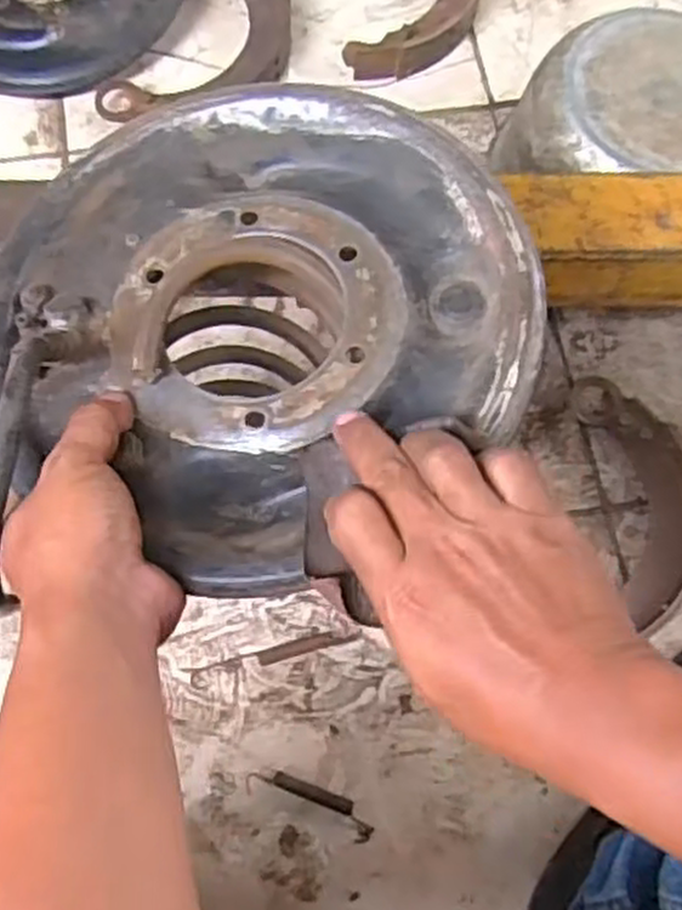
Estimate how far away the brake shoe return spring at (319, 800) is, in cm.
64.5
